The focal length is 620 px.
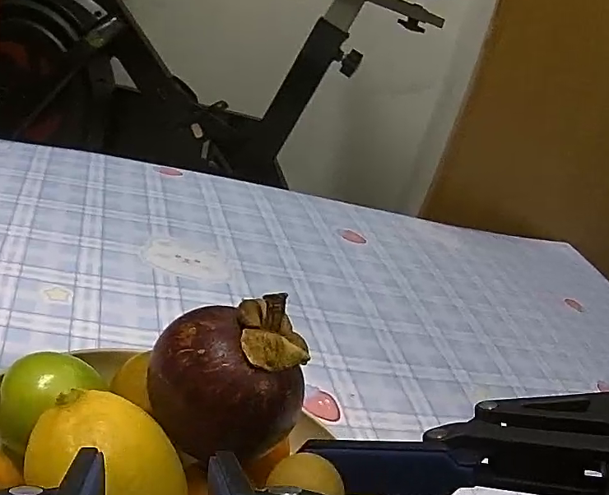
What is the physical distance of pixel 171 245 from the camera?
0.427 meters

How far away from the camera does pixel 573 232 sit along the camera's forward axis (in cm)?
82.3

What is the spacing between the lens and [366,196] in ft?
4.897

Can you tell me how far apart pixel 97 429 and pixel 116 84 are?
1166 millimetres

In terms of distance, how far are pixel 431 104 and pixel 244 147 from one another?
486 millimetres

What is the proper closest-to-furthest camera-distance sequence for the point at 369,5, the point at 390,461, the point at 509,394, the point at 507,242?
the point at 390,461
the point at 509,394
the point at 507,242
the point at 369,5

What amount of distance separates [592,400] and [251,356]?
0.373 ft

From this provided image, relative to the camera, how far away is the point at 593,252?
82.7 centimetres

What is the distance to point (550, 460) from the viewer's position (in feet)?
0.539

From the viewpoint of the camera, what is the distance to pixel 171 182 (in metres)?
0.531

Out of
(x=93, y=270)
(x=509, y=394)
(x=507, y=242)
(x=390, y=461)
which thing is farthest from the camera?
(x=507, y=242)

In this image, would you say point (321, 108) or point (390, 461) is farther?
point (321, 108)

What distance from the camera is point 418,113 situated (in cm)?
141.5

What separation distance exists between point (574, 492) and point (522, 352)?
0.323 meters

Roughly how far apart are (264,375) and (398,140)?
130.4 cm

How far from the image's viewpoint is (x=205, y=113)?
973 mm

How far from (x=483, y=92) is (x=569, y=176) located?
0.536ft

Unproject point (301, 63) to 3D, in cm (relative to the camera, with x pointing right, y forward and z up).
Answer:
(0.6, 111.3, 33.8)

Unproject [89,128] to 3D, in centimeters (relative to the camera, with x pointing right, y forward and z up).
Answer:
(-43.8, 122.2, 25.6)

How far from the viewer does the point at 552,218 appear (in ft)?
2.695

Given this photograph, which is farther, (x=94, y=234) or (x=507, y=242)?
(x=507, y=242)

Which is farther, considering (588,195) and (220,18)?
(220,18)

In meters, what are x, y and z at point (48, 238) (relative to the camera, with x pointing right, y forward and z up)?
(-0.167, 0.382, 0.008)
